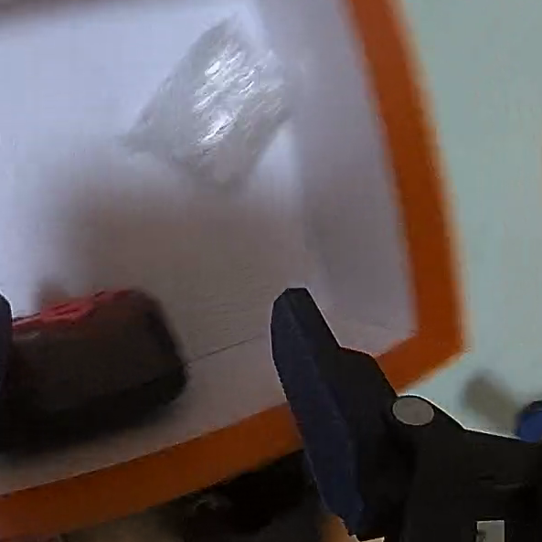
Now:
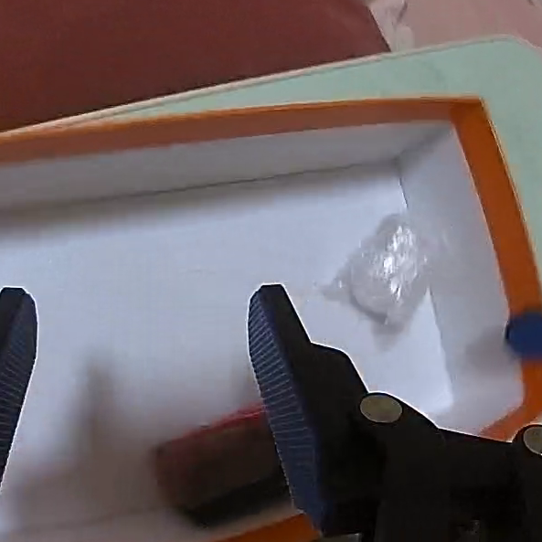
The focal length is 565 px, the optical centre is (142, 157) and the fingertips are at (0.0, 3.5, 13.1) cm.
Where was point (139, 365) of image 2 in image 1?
out of view
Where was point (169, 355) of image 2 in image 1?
out of view
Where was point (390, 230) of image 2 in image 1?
[215, 48]
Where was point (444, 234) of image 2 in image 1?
[302, 63]
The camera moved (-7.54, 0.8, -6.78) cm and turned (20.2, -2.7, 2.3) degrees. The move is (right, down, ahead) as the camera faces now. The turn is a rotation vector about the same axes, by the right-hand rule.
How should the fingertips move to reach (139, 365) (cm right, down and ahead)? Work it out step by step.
Same point in image 1: out of view, so can't triangulate
Depth ≈ 19.9 cm
Right of the camera ≈ -0.1 cm
Down from the camera ≈ 7.7 cm
From the fingertips = (right, down, depth) − fingertips = (-0.1, 7.7, 19.9) − (0.0, 3.5, 13.1) = (-0.1, 4.2, 6.8) cm
Is that point where the fingertips would close? no
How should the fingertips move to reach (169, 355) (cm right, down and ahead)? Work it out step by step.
Same point in image 1: out of view, so can't triangulate
Depth ≈ 20.3 cm
Right of the camera ≈ 1.0 cm
Down from the camera ≈ 7.4 cm
From the fingertips = (right, down, depth) − fingertips = (1.0, 7.4, 20.3) − (0.0, 3.5, 13.1) = (1.0, 3.9, 7.2) cm
Is that point where the fingertips would close? no
